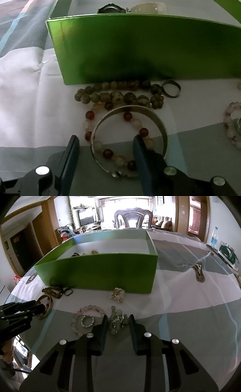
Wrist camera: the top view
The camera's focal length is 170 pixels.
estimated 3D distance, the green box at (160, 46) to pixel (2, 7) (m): 0.428
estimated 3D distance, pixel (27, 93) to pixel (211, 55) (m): 0.192
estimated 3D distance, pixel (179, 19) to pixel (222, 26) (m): 0.046
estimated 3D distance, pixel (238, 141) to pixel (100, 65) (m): 0.156
